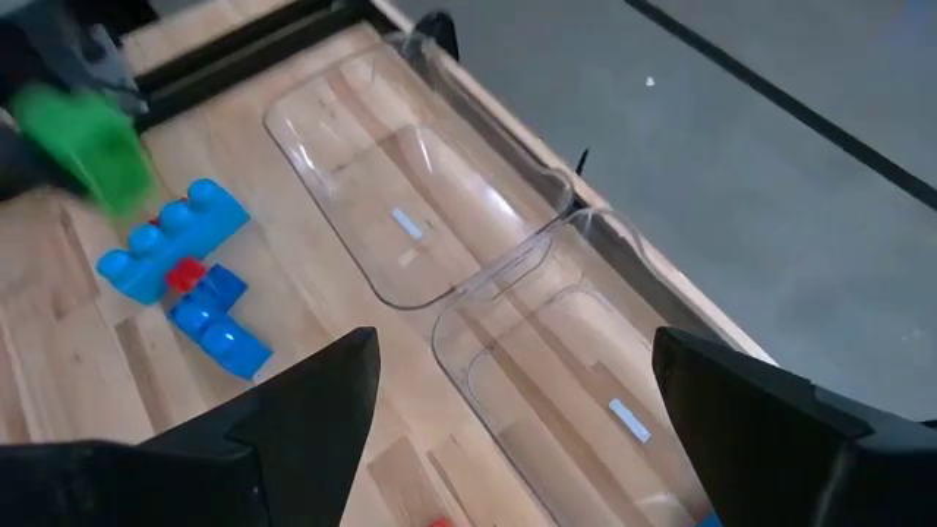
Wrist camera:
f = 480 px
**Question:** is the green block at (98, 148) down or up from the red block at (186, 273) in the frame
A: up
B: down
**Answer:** A

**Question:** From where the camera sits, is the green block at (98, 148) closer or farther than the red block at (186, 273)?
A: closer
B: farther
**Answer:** A

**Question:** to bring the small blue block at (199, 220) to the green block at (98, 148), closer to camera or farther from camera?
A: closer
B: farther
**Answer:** A

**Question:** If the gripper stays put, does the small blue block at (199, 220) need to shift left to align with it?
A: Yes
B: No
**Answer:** B

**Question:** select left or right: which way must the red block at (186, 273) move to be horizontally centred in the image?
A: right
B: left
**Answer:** A

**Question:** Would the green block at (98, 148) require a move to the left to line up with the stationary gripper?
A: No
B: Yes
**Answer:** A

